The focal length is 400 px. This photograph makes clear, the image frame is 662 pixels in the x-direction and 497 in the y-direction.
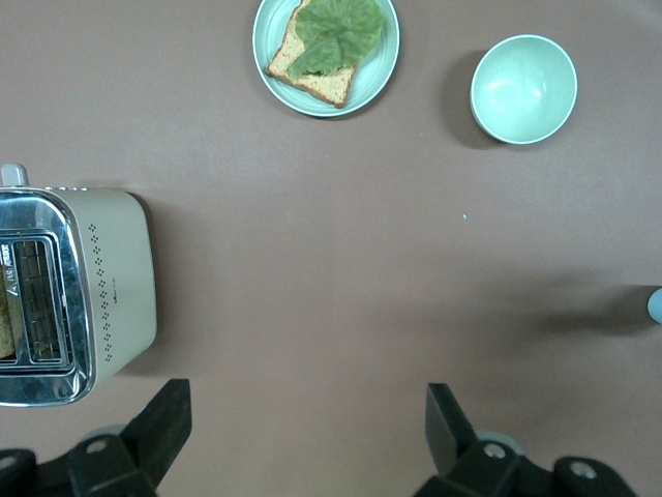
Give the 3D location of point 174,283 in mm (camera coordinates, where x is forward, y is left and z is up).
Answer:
(612, 245, -46)

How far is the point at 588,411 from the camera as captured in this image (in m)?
0.63

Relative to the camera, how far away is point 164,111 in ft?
1.88

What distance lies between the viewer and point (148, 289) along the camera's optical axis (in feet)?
1.89

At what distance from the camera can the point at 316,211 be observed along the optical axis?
59.0 cm

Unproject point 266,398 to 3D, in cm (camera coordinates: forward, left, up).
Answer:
(63.7, 10.8, -23.1)

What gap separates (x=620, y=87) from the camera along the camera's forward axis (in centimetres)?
55.4

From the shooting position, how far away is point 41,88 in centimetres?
57.2

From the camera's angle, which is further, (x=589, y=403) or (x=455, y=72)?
(x=589, y=403)

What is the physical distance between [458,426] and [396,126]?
0.51m

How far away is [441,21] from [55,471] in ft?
2.04

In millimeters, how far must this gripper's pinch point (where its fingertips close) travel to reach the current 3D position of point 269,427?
536

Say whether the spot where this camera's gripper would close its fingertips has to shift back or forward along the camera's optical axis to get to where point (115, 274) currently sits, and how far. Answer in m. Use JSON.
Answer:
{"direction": "forward", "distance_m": 0.329}

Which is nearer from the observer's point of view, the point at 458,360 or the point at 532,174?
the point at 532,174

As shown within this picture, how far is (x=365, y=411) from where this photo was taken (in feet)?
2.09

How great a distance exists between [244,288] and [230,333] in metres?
0.08

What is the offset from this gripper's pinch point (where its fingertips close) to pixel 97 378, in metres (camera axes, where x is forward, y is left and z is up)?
(0.305, 0.269, -0.086)

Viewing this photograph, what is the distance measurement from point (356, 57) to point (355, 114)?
0.241 feet

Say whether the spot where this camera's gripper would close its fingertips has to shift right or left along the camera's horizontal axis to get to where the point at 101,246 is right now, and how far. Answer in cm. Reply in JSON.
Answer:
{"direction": "left", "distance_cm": 26.5}

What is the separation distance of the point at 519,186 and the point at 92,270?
569 millimetres

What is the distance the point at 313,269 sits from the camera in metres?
0.60

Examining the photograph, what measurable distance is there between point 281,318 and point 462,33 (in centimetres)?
48.3

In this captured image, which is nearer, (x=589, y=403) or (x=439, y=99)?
(x=439, y=99)

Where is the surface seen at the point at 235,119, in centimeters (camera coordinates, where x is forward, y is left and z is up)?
(57.3, 14.2, 19.1)

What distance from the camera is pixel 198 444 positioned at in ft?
2.14
